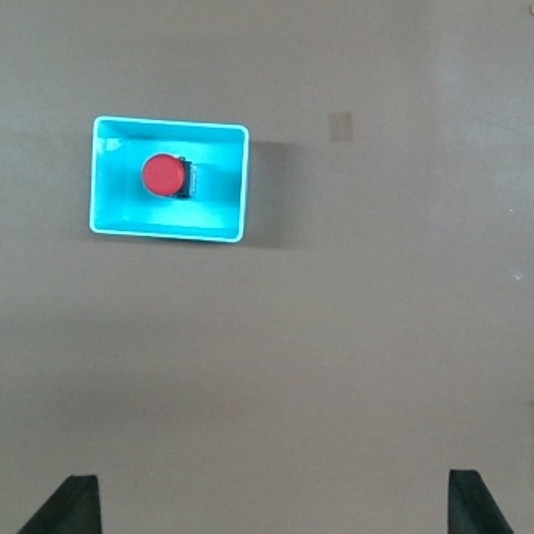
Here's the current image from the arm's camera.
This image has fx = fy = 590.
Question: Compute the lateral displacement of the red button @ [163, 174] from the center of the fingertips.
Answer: Left: 5.1 inches

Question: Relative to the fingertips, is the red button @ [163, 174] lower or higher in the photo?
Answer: Higher

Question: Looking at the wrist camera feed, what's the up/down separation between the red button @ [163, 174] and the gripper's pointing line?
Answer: Up: 4.4 inches

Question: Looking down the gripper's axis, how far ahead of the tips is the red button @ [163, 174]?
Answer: 15.1 inches

